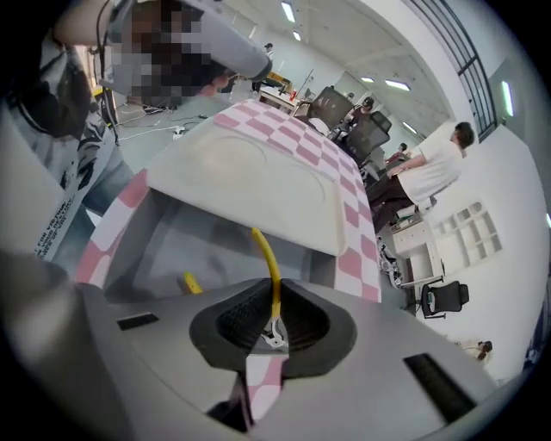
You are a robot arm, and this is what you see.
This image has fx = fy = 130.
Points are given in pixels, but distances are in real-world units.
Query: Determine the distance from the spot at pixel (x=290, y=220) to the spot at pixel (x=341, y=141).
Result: 216.2 centimeters.
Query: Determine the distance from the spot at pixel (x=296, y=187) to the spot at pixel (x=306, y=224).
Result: 5.6 centimeters.
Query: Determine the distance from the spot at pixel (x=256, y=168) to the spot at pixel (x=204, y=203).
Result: 8.3 centimeters.
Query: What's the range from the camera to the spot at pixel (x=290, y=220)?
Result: 15.4 centimeters.
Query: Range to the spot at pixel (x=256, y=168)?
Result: 16.8 centimeters.
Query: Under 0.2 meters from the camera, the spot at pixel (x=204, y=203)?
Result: Yes.
